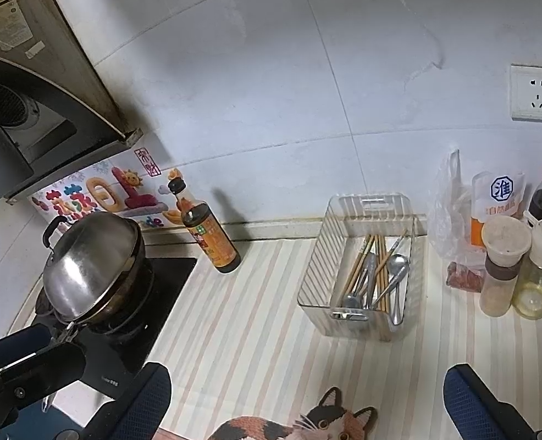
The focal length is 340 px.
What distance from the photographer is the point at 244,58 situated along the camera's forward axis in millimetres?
503

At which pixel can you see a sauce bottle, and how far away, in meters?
[204,226], 0.675 meters

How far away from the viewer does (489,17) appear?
320mm

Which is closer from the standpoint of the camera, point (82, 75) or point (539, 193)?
point (539, 193)

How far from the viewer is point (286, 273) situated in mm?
684

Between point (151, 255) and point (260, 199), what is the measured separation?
1.319 ft

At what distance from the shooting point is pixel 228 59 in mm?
513

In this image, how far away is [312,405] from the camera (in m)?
0.464

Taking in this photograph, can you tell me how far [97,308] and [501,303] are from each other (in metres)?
0.745

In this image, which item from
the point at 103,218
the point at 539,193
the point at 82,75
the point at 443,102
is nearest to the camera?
the point at 539,193

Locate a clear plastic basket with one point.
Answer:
[366, 213]

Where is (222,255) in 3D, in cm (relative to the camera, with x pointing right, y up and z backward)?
(-10.4, -7.4, -72.4)

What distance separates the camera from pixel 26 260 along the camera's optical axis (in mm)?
1068

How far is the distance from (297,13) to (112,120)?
1.353 feet

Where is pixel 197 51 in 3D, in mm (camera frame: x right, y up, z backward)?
(-128, 285, -515)

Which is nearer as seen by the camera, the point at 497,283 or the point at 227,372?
the point at 497,283

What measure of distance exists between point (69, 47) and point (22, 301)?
3.197 feet

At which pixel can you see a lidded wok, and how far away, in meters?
(94, 271), 0.641 meters

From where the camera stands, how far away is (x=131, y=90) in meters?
0.612

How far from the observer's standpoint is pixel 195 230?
676 mm
